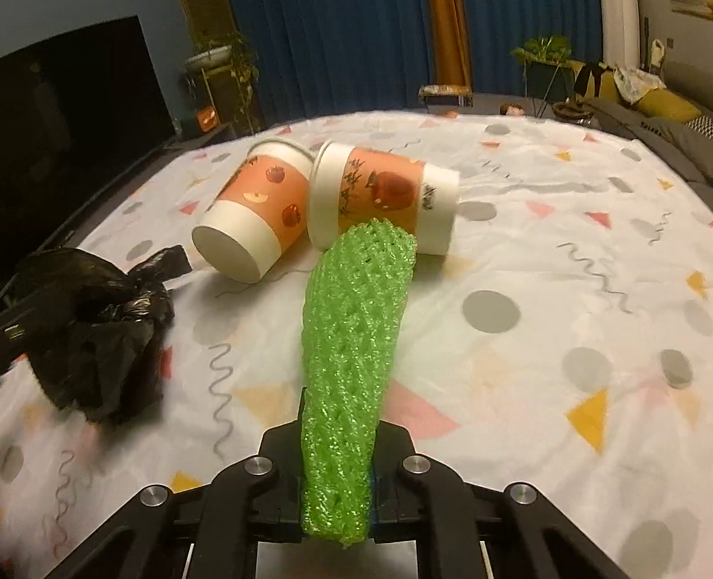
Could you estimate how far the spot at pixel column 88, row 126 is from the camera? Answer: Close to 110.3 centimetres.
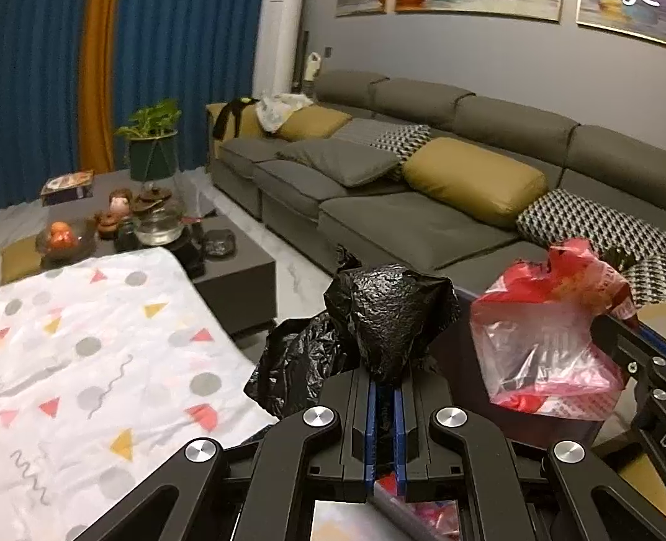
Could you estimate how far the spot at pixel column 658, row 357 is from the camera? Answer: Close to 11.3 centimetres.
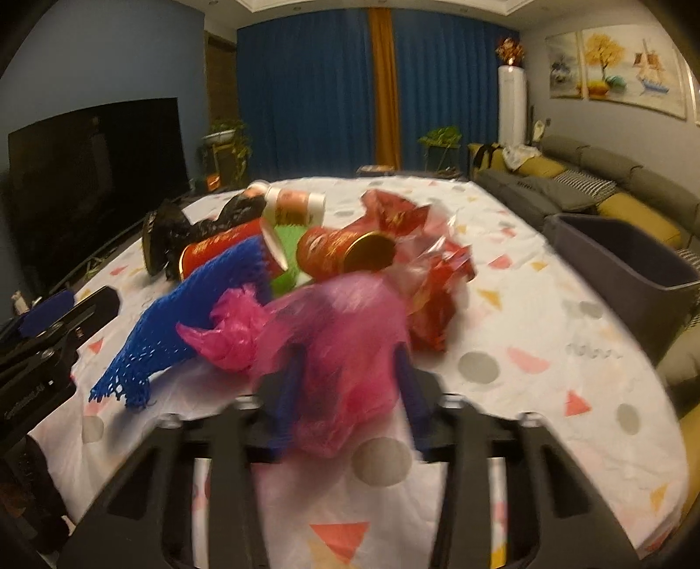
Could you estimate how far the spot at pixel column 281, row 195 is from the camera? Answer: Close to 35.5 centimetres.
